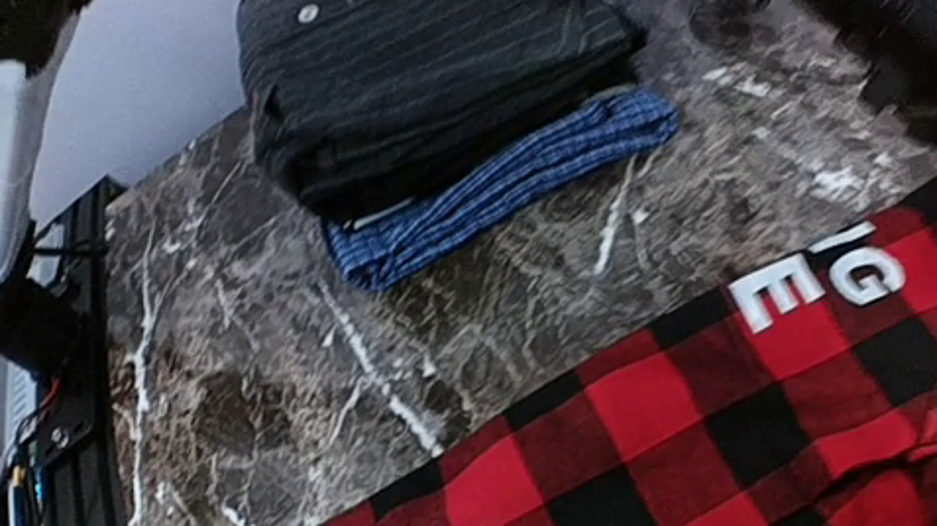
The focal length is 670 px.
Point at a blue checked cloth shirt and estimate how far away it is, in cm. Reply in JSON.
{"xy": [619, 126], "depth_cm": 36.5}
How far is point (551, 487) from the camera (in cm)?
28.3
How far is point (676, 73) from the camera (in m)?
0.407
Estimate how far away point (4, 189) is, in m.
0.256
